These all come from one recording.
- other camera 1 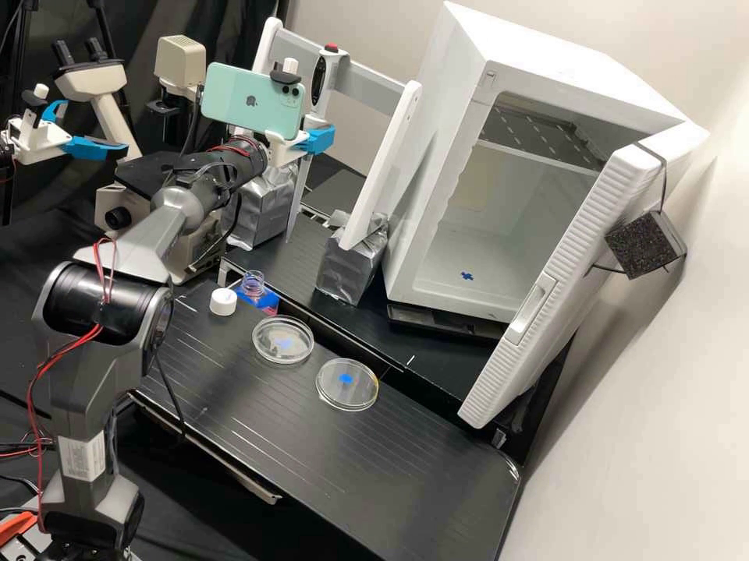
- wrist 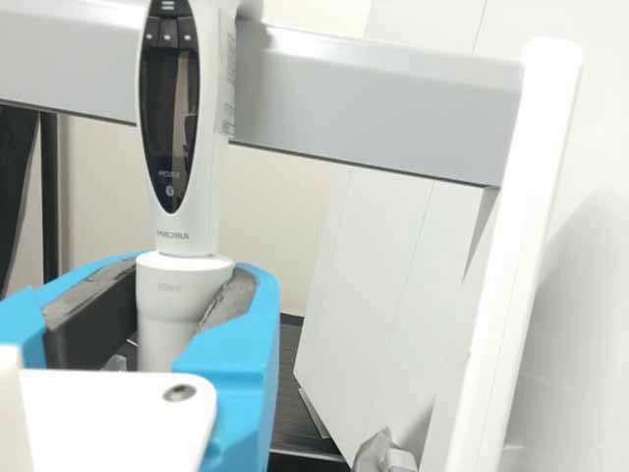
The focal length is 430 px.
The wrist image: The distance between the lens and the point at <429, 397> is 0.315 metres.
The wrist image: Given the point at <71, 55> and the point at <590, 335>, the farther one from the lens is the point at <590, 335>.
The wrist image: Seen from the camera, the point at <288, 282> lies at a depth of 1.003 metres.
